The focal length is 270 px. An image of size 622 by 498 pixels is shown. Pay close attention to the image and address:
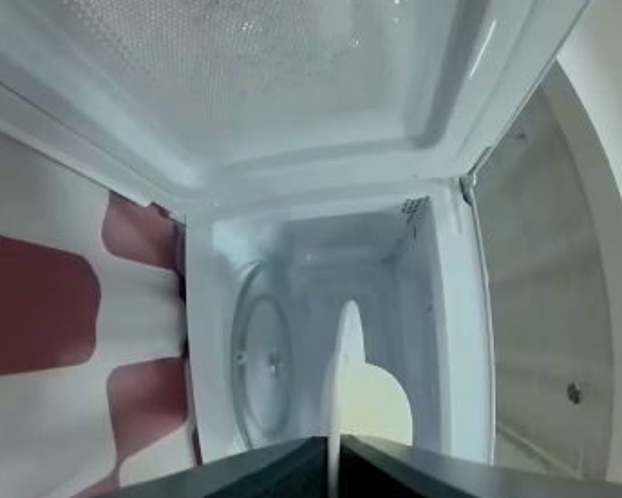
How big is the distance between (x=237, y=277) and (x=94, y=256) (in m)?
0.122

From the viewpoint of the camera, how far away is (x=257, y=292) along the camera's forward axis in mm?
288

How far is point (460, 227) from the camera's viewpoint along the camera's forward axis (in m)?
0.190

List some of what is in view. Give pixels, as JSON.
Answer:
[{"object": "food", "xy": [380, 410]}, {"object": "plate", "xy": [344, 373]}, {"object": "glass turntable", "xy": [255, 366]}]

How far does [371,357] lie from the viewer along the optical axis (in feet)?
1.350

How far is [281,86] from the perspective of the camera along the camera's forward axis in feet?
0.412

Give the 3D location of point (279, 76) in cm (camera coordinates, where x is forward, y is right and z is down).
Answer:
(12.0, -1.5, -8.0)

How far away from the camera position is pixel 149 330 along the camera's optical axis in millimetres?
188

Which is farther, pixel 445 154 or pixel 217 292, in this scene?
pixel 217 292

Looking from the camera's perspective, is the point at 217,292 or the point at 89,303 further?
the point at 217,292

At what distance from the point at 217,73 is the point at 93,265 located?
0.439 feet

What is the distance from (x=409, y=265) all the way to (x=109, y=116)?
1.076 ft

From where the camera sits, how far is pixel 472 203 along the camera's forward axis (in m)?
0.193

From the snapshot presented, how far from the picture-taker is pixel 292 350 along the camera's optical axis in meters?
0.383

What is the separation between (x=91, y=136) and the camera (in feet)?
0.401

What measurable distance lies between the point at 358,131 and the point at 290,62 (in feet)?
0.190

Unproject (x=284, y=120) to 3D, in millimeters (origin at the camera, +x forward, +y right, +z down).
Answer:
(148, -14, -71)

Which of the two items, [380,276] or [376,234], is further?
[380,276]
